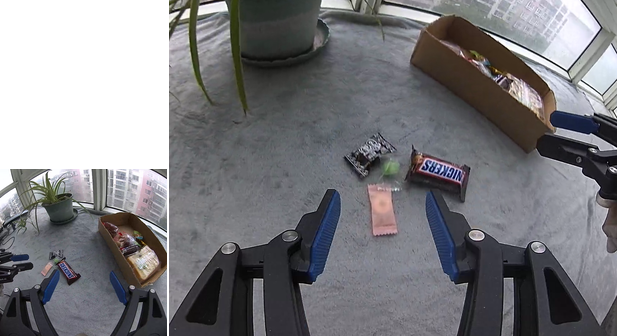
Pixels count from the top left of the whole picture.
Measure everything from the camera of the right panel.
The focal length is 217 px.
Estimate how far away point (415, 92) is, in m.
0.291
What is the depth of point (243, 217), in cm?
15.1
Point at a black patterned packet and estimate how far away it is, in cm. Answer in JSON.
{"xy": [370, 153], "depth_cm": 21.1}
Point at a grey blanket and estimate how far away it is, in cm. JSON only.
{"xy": [247, 187], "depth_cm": 16.7}
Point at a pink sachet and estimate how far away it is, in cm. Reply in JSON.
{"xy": [381, 213], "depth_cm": 18.7}
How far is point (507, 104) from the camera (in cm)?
26.5
